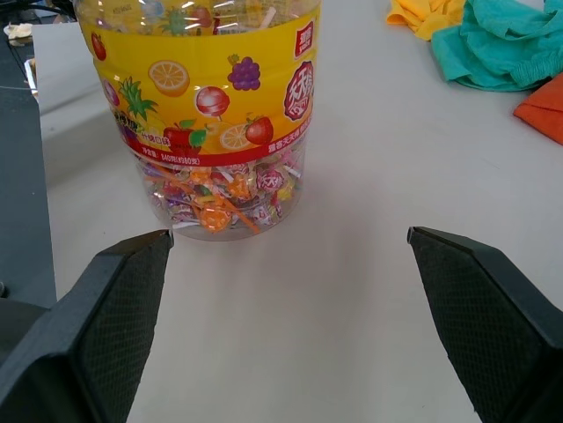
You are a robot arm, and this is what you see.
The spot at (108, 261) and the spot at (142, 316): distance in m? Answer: 0.016
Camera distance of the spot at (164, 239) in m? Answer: 0.094
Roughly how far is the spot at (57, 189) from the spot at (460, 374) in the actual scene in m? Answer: 0.278
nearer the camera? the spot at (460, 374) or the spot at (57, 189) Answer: spot at (460, 374)
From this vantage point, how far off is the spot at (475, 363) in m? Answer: 0.070
